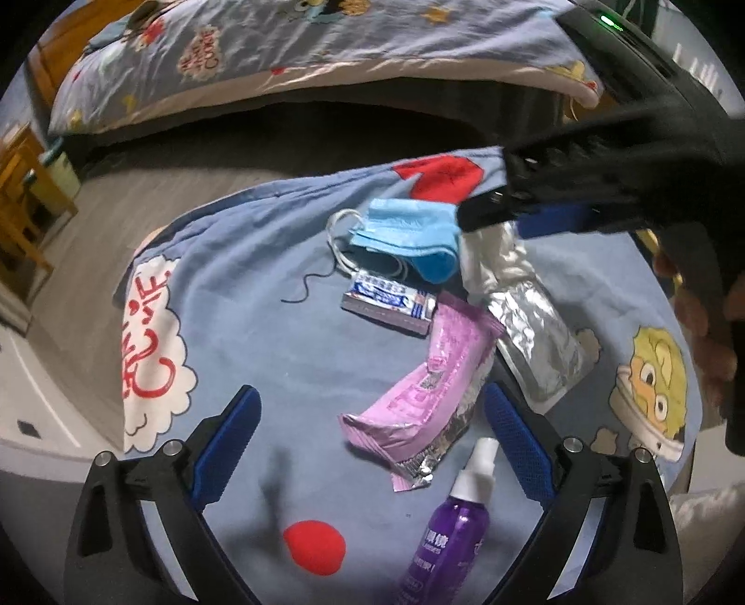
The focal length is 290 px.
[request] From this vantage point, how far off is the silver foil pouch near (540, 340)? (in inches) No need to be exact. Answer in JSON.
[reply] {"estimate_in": 7}
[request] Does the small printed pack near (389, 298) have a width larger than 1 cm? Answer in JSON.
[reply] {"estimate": true}
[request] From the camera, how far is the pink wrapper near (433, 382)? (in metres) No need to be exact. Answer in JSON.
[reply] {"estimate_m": 0.15}
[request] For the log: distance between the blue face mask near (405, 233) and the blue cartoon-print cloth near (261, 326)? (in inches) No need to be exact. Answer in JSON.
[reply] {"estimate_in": 4}
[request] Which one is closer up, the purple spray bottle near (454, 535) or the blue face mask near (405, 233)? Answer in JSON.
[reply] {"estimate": "purple spray bottle"}
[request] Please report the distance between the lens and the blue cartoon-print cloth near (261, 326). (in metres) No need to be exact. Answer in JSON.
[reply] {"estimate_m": 0.17}
